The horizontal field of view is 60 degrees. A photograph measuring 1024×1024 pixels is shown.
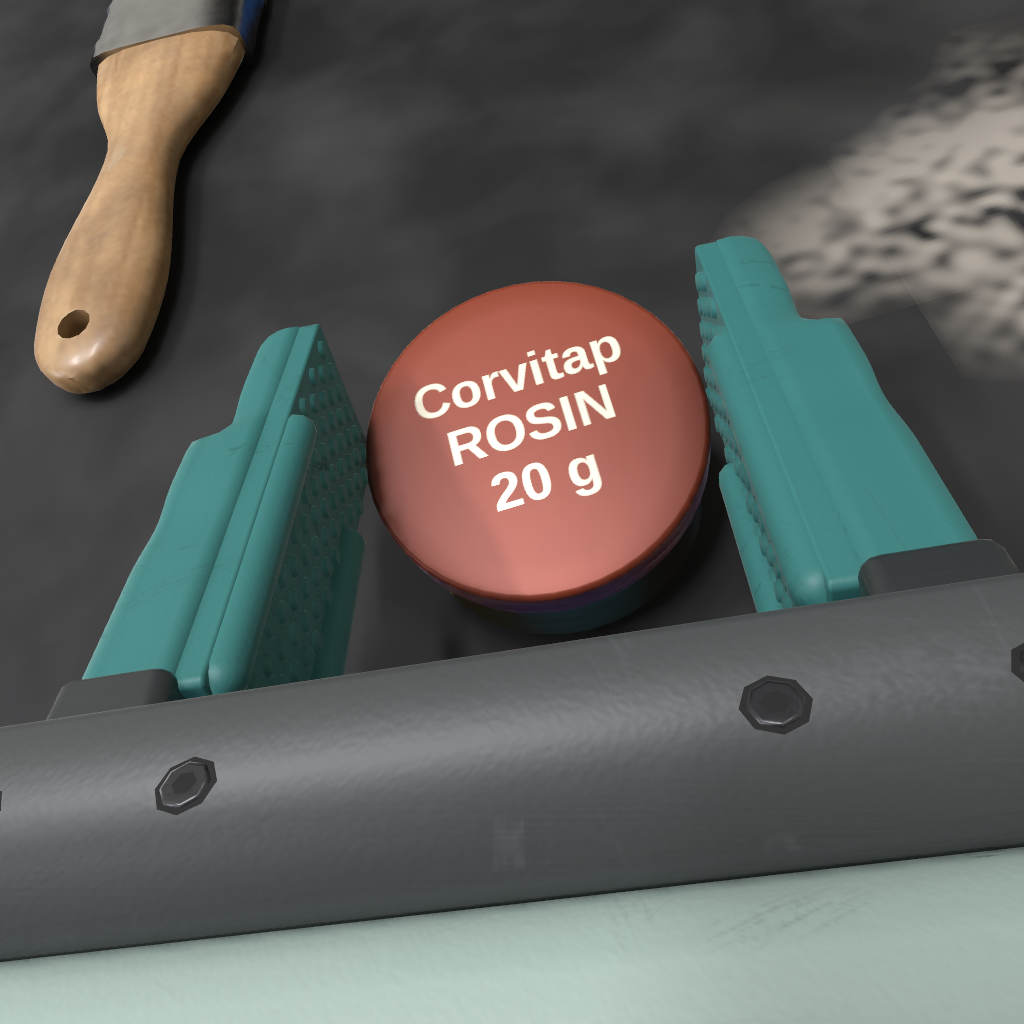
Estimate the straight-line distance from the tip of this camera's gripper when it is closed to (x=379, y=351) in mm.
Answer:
69

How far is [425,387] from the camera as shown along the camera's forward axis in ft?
0.52

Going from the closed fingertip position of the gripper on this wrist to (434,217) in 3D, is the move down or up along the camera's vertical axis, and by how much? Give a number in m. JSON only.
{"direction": "up", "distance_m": 0.050}

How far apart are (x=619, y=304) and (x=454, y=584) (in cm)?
5.7

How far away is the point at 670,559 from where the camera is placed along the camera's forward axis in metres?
0.16

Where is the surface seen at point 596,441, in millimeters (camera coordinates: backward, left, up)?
(-150, -14, 12)

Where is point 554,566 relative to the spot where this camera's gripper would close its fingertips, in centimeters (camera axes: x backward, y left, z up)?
(0.8, -0.6, -3.5)

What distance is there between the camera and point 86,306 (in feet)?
0.72

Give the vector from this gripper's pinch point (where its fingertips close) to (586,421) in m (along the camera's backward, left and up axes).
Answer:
(0.000, -0.011, -0.011)

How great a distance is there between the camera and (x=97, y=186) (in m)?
0.24

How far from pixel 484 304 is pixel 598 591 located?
2.25 inches

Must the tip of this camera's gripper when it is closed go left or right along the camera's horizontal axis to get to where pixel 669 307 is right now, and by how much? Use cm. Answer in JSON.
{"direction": "right", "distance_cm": 3.4}

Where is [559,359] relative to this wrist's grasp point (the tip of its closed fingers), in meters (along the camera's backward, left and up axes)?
(-0.005, -0.007, 0.001)

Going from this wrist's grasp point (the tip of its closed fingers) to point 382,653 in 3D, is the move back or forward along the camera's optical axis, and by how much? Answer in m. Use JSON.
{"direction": "forward", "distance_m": 0.019}

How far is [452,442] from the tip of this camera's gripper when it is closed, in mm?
18

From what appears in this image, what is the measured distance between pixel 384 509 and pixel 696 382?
57 mm

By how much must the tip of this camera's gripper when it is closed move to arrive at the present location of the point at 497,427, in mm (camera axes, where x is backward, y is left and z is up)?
(-3, 4, -11)

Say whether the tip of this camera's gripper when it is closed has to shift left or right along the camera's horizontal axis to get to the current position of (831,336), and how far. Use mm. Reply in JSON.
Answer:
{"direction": "right", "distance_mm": 38}

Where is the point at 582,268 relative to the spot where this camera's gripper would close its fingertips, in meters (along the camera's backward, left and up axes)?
(-0.060, -0.015, 0.031)

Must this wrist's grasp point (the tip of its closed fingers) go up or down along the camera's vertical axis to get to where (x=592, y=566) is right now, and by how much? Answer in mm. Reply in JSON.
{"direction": "down", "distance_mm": 35}
